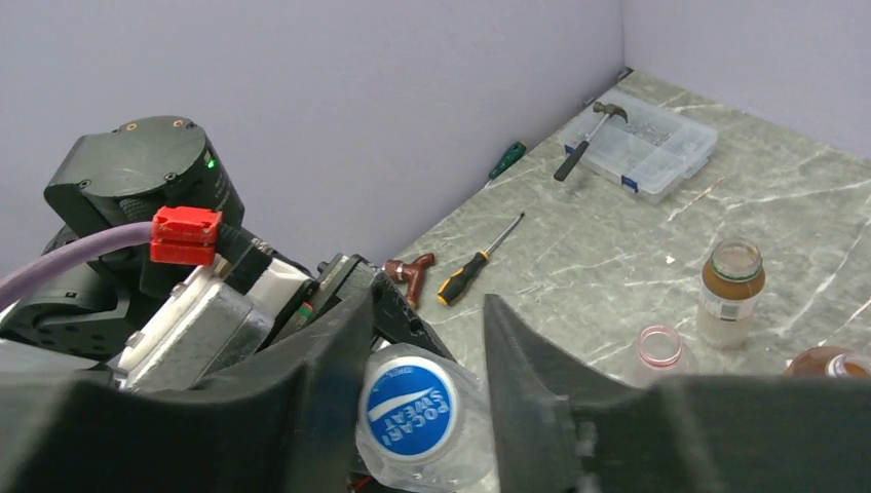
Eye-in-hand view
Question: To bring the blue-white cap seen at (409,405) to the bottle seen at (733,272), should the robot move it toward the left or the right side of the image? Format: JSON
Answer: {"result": "right"}

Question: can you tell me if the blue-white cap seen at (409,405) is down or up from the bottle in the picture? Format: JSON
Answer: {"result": "down"}

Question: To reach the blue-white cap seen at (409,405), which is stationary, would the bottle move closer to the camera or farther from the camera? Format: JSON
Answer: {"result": "closer"}

